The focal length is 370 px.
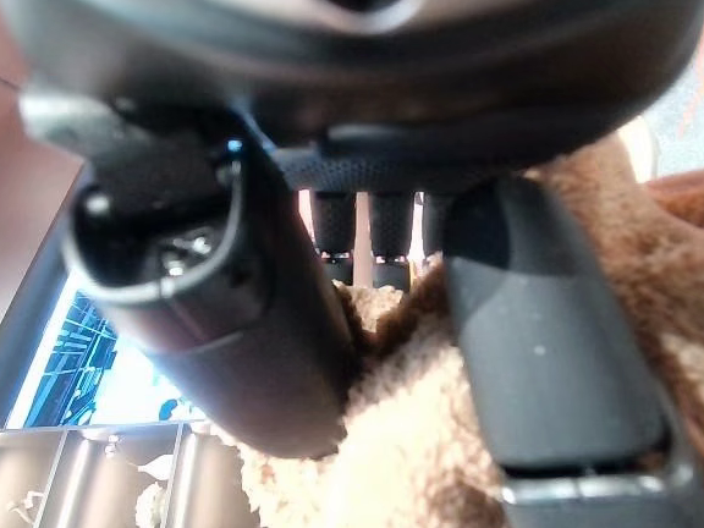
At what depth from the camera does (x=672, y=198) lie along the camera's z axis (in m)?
0.080

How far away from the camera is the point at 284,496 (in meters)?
0.092

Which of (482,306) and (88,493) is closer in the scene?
(482,306)

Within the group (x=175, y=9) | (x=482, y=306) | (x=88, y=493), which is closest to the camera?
(x=175, y=9)

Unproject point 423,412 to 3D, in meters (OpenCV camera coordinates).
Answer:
(0.014, 0.029, 0.070)

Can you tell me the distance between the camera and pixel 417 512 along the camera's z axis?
0.070 meters

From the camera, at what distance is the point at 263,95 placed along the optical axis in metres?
0.050

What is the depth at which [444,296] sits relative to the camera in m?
0.074

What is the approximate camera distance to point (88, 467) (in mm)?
881

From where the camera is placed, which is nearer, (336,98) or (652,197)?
(336,98)

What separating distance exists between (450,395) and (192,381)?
46 millimetres

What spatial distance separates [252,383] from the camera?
61 millimetres

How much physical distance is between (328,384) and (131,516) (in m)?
1.135

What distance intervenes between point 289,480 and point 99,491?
3.591 ft

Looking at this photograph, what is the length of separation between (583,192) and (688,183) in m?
0.030

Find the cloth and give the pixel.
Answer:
(385, 463)

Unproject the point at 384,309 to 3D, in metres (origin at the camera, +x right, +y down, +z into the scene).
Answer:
(0.008, 0.011, 0.088)

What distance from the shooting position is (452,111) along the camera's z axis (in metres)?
0.053
